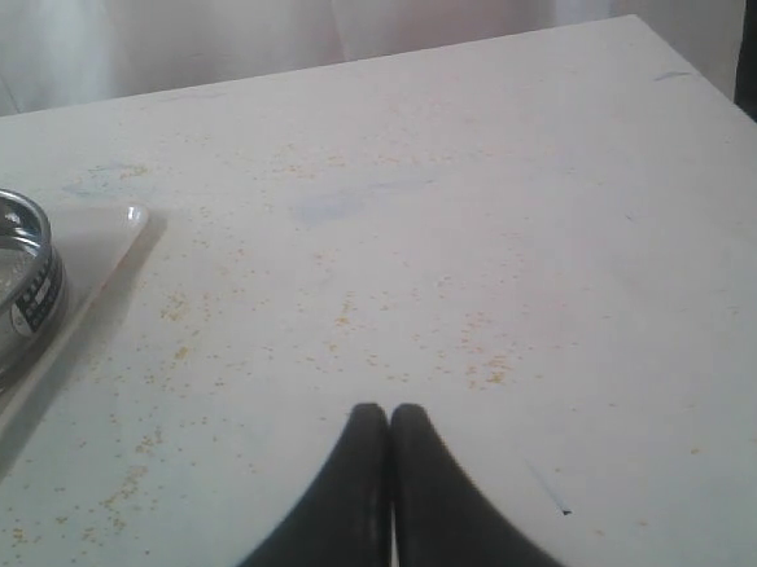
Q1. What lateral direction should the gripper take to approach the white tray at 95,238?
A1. left

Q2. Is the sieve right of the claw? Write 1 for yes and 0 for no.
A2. 0

